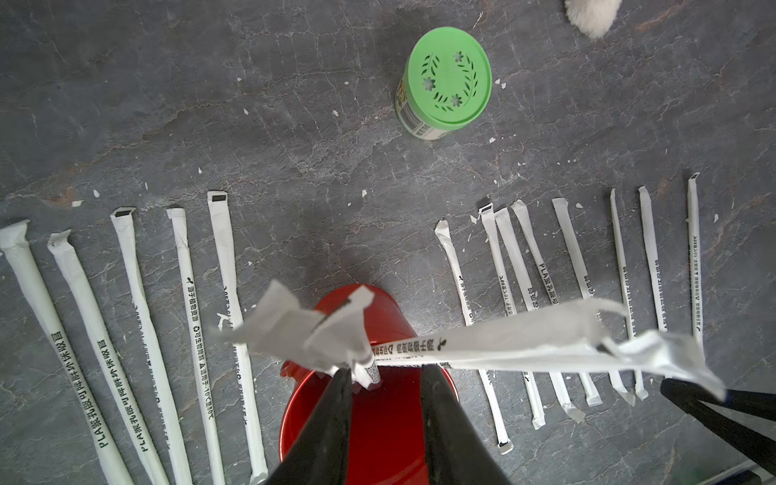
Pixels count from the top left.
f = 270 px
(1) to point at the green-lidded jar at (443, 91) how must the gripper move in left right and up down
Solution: right by 4.2 cm, up by 8.4 cm
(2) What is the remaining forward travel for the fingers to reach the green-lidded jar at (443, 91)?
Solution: 16.5 cm
